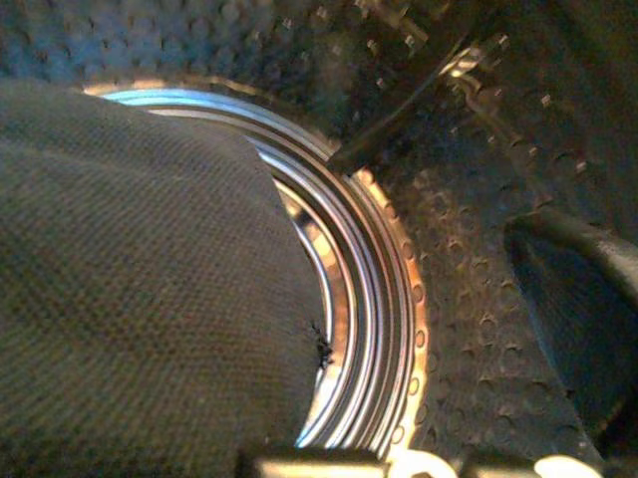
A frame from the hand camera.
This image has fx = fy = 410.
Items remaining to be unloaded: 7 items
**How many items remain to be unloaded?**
7 items

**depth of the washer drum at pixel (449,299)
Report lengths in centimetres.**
about 49 centimetres

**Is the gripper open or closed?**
It cannot be determined clearly.

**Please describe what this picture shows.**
The picture shows a close view of dark woven fabric in front of a shiny, ridged circular metal surface, surrounded by dark metal with a pattern of small dimples or holes.

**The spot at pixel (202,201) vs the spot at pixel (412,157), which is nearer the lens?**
the spot at pixel (202,201)

